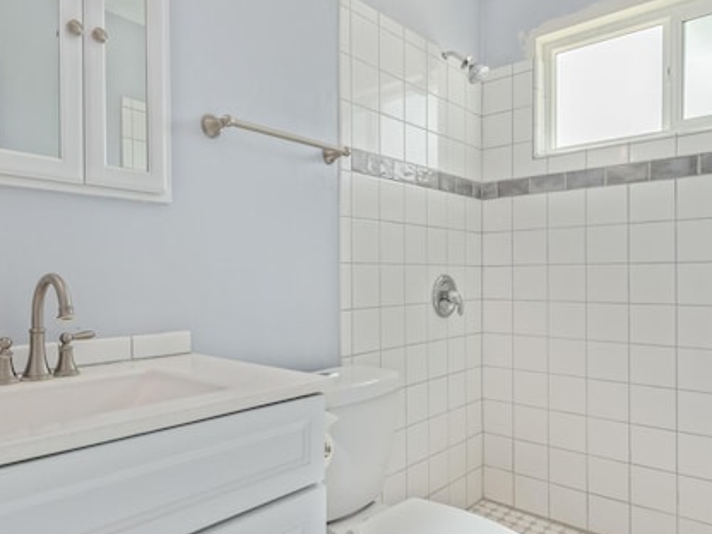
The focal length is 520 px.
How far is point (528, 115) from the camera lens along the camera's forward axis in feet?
7.57

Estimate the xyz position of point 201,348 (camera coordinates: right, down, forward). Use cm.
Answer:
(-39, 21, 127)

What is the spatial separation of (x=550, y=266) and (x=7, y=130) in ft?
6.44

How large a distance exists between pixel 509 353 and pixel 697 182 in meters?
0.96

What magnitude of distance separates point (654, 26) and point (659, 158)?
0.55 m

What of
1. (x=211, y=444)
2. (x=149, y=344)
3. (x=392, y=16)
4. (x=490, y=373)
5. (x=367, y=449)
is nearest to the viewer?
(x=211, y=444)

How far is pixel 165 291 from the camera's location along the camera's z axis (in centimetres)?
120

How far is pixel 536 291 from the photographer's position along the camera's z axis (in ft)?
7.41

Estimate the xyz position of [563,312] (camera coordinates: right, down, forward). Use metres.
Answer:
(0.85, 0.19, 2.19)

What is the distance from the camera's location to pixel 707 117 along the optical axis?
6.44ft

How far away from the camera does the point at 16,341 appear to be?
3.14 feet

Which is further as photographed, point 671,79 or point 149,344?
point 671,79

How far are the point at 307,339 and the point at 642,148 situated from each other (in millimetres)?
1476

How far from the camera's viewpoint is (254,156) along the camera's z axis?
142cm

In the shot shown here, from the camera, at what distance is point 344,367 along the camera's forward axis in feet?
5.22

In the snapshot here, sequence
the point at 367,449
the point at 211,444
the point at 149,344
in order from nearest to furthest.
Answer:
the point at 211,444 → the point at 149,344 → the point at 367,449

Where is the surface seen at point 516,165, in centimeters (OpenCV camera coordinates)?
(70, -44, 233)

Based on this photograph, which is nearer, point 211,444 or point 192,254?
point 211,444

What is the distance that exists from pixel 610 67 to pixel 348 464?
195cm

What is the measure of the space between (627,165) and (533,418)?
109 centimetres

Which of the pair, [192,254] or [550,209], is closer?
[192,254]

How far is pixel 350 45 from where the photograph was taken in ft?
5.71

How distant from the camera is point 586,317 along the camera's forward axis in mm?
2136
